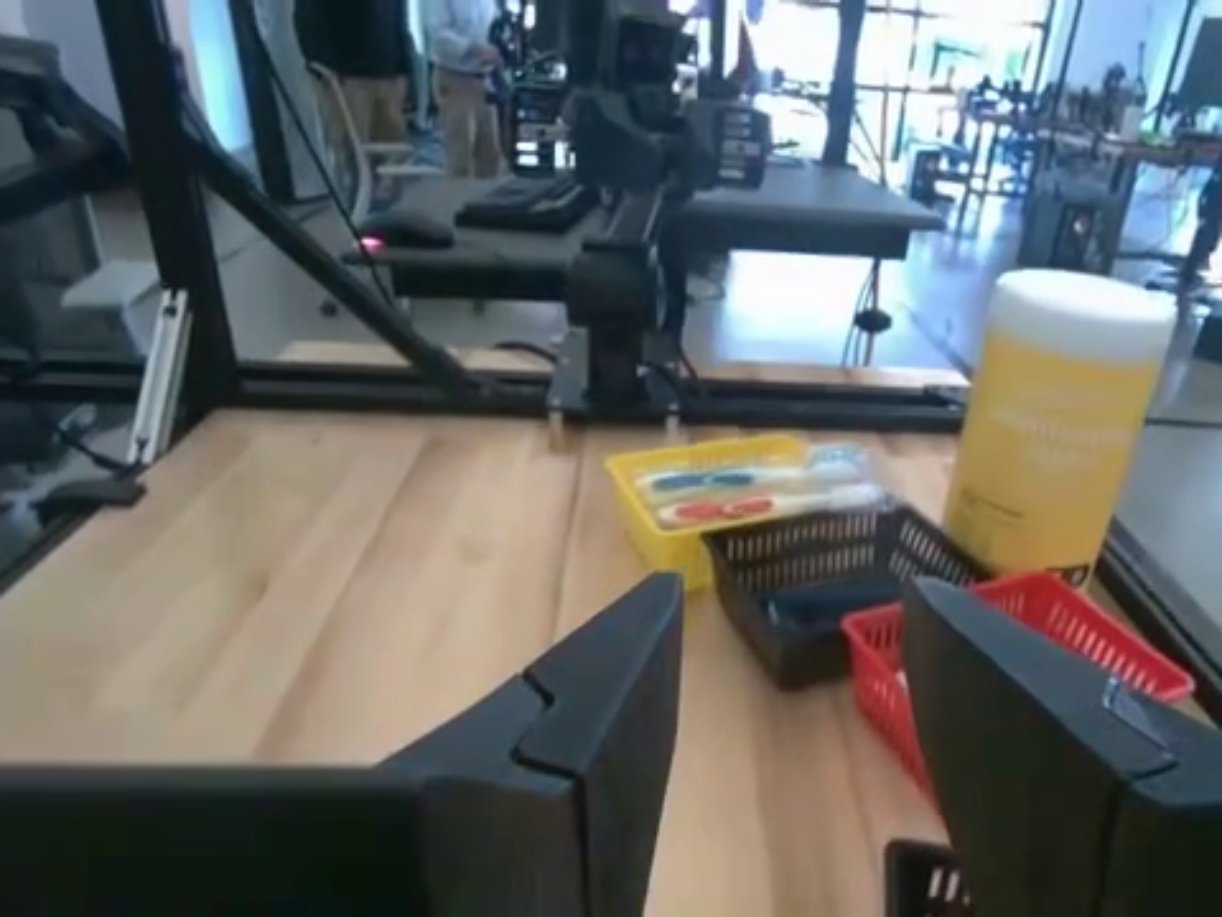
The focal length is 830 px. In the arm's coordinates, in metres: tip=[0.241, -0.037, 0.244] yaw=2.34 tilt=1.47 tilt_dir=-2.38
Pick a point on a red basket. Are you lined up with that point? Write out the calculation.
Red basket: at (1029, 597)
Going straight down, the gripper lands: below the picture
Error right in the picture ≈ 0.186 m
Error up in the picture ≈ 0.323 m
Picture right, in the arm's axes = (cos(yaw), sin(yaw)) = (cos(2.34), sin(2.34)) = (-0.696, 0.718)
Picture up, in the arm's axes = (-sin(yaw), cos(yaw)) = (-0.718, -0.696)
Move = error right * picture right + error up * picture up = 0.186 * (-0.696, 0.718) + 0.323 * (-0.718, -0.696) = (-0.361, -0.091) m
Target = tip + move = (0.241, -0.037) + (-0.361, -0.091) = (-0.120, -0.128) m
Length of the move = sqrt((-0.361)^2 + (-0.091)^2) = 0.372 m
Lined up (within 0.02 m)? 0.372 >= 0.02, so no
